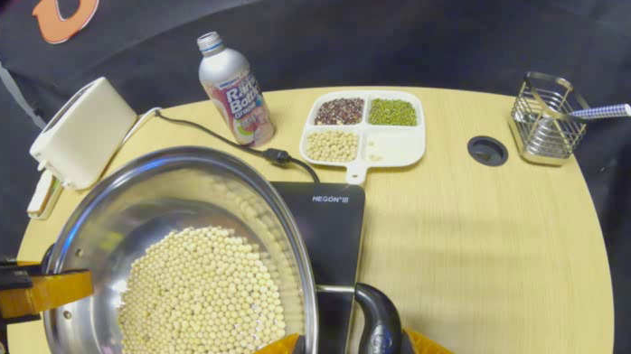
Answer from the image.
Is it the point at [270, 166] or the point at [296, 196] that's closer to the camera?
the point at [296, 196]
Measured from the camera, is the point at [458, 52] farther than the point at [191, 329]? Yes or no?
yes
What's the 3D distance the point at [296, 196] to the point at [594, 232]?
roughly 343 millimeters
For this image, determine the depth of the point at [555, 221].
roughly 242 millimeters
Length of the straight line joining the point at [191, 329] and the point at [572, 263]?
roughly 370 millimeters
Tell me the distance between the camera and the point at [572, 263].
roughly 205 millimeters
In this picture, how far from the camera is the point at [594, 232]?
roughly 216 millimeters
